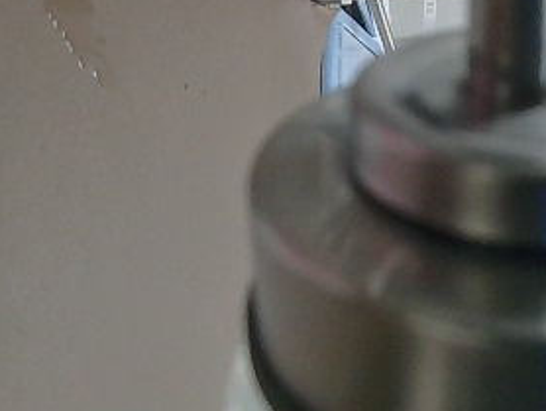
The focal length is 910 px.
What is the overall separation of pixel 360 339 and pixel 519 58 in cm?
6.1

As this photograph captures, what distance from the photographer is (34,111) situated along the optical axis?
0.34m

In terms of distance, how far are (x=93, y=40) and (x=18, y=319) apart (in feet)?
0.38

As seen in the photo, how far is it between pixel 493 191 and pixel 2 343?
0.721ft

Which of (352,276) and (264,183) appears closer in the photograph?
(352,276)

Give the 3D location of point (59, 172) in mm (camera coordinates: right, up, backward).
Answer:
(-80, 13, -360)

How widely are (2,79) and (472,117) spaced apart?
8.11 inches

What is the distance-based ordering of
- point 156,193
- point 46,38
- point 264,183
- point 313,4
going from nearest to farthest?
1. point 264,183
2. point 46,38
3. point 156,193
4. point 313,4

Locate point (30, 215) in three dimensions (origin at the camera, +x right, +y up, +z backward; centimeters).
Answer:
(-8.6, -0.3, -34.4)

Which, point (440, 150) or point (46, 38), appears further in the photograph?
point (46, 38)

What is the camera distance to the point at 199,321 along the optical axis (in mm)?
475

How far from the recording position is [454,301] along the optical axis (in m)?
0.16

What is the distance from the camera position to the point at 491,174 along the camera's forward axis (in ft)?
0.53

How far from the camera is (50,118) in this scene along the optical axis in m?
0.35

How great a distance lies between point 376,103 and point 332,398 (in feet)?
0.19

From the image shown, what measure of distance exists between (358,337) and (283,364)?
25 mm

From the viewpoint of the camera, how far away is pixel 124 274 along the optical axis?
40.6 cm

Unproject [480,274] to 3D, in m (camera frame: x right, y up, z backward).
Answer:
(0.037, -0.013, -0.162)

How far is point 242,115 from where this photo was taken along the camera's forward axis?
528 millimetres

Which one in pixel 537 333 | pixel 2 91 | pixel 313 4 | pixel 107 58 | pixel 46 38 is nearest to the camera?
pixel 537 333

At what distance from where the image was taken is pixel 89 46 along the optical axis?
378mm

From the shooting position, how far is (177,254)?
1.482 ft

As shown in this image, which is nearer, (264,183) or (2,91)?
(264,183)
